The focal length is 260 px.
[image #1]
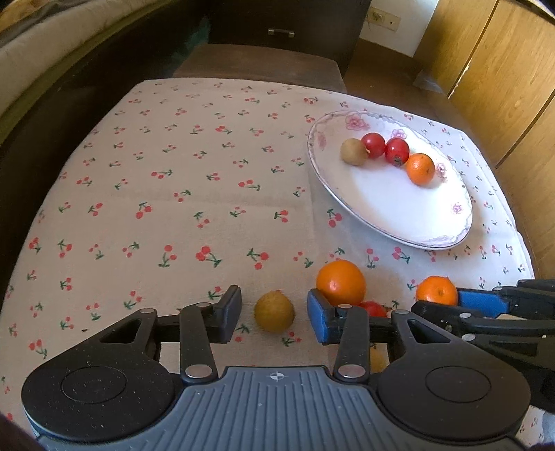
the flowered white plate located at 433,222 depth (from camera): 228 millimeters
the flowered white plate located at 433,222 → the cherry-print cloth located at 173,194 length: 248 millimeters
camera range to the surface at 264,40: 739 millimeters
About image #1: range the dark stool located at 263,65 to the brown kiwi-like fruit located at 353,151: 253 millimeters
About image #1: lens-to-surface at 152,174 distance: 214 millimeters
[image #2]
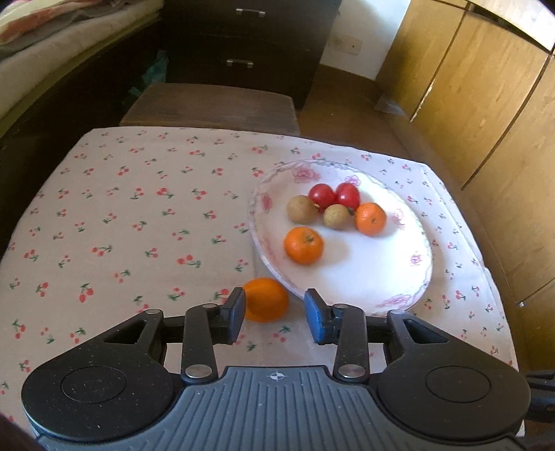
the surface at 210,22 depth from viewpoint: 614 millimeters
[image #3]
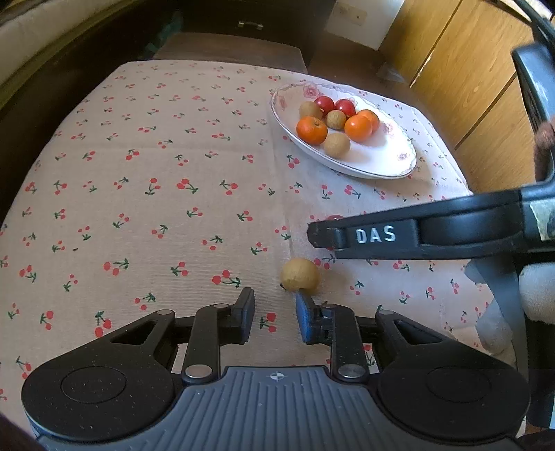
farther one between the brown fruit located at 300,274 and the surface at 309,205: The surface at 309,205
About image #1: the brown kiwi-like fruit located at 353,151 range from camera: 239 millimeters
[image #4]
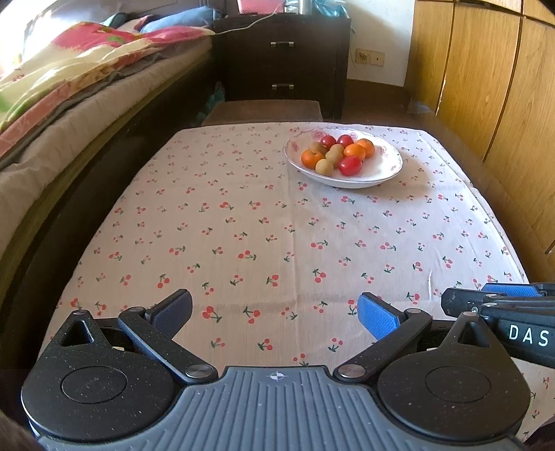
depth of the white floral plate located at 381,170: 374 millimeters
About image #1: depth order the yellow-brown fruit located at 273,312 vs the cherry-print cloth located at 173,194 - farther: The cherry-print cloth
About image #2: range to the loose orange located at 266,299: 163 millimeters
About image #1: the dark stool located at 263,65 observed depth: 365 millimeters
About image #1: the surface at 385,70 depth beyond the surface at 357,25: 409 millimeters
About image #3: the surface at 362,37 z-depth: 1083 millimeters
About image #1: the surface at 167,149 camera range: 236 millimeters
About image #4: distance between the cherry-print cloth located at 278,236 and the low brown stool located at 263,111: 415 millimeters
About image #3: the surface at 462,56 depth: 603 millimeters
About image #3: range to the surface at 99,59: 284 millimeters
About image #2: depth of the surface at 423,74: 817 millimeters
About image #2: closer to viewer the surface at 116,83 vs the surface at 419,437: The surface at 419,437
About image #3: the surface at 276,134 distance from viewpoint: 279 millimeters
